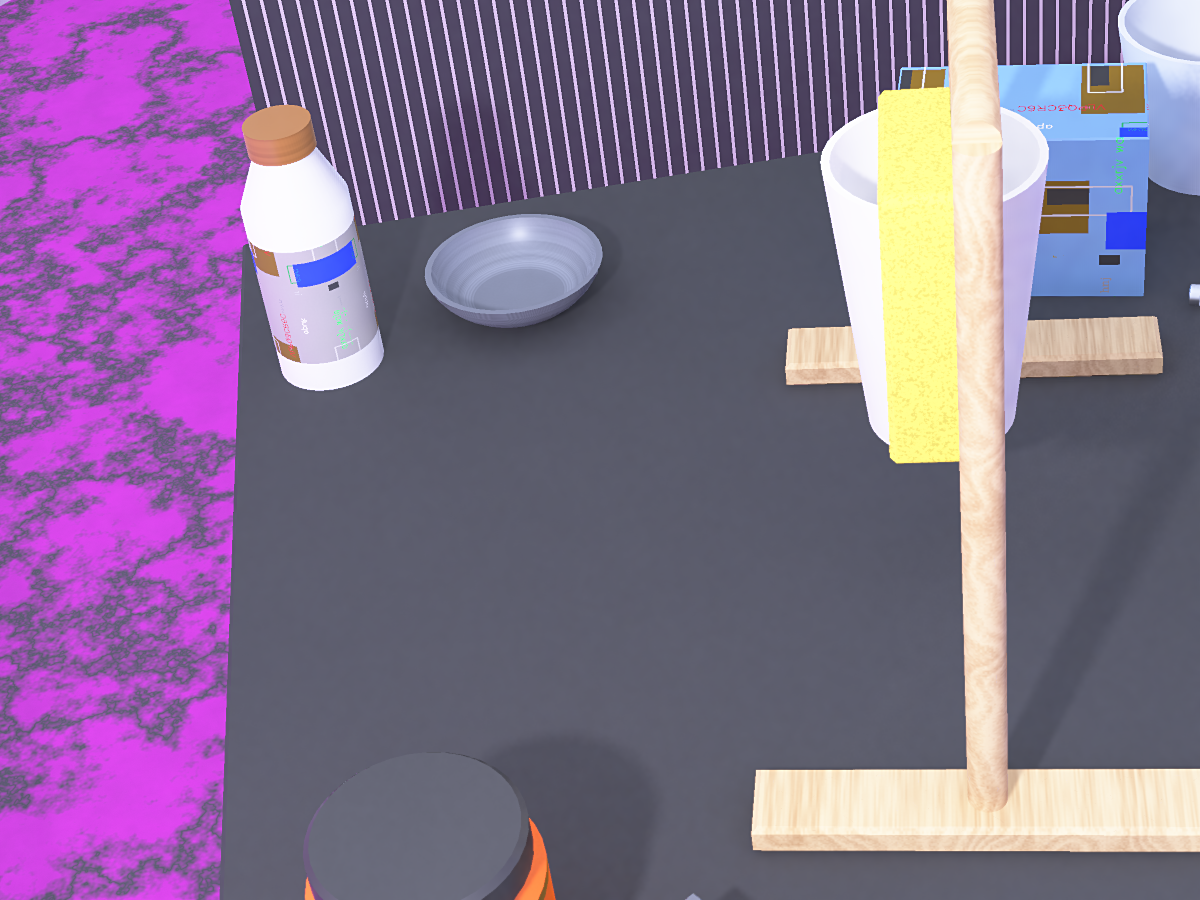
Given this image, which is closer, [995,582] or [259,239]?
[995,582]

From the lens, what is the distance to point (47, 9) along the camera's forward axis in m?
3.39

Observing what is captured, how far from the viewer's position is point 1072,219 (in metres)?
0.97

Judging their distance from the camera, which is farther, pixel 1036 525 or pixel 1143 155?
pixel 1143 155

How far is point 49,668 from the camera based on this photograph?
2.19 meters

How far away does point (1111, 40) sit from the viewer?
1.40 metres

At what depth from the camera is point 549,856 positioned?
2.533 ft

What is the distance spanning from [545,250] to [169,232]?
1850 mm

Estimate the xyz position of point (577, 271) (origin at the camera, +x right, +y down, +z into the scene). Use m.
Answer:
(-0.011, -0.084, 1.046)

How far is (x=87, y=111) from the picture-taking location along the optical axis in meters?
3.11

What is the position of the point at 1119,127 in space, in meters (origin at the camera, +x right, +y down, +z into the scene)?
(0.223, -0.138, 0.949)

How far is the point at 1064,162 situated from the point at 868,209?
226mm

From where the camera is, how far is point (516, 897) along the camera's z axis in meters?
0.66

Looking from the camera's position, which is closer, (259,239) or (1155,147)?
(259,239)

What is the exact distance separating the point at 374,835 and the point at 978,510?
0.21 meters

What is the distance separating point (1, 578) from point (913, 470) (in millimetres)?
1597

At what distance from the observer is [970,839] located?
2.445ft
